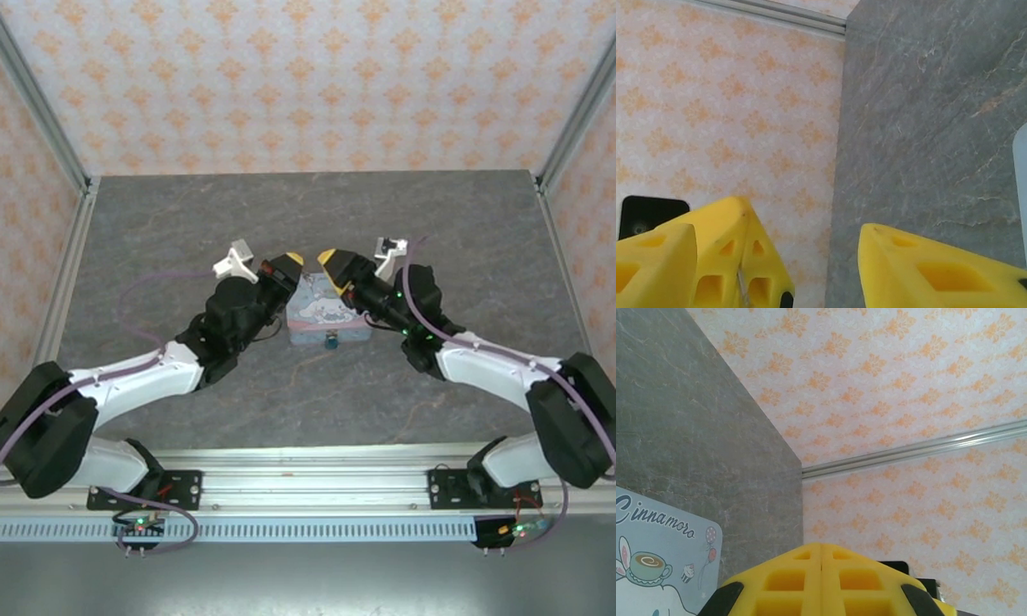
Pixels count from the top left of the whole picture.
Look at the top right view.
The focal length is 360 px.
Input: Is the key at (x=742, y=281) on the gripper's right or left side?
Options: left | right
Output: left
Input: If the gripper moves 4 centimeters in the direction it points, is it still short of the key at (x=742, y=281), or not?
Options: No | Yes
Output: No
